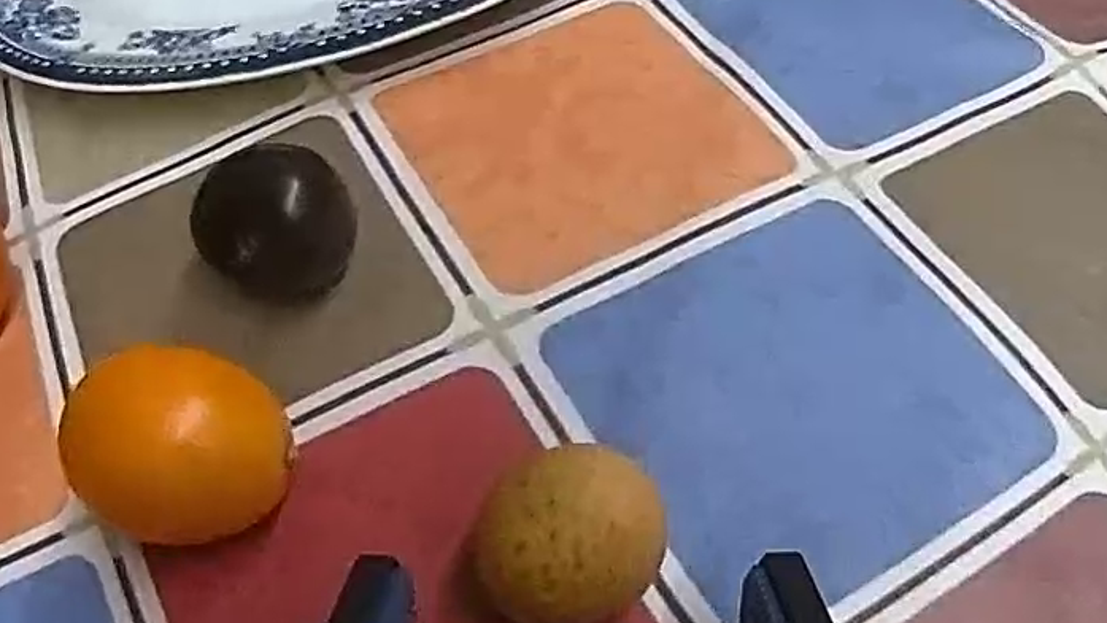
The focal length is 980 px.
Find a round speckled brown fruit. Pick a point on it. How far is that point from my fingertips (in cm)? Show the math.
Where the fingertips would meet: pixel (584, 587), depth ≈ 12.9 cm
Round speckled brown fruit: pixel (566, 537), depth ≈ 12.8 cm
Forward = object depth − fingertip depth = 12.8 − 12.9 = -0.1 cm
Right of the fingertips ≈ -0.2 cm
Down from the fingertips ≈ -0.7 cm
Straight-line distance = √(forward² + right² + down²) = √((-0.1)² + (-0.2)² + (-0.7)²) = 0.7 cm
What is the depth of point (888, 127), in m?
0.197
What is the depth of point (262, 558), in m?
0.148
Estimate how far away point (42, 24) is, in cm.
21.9
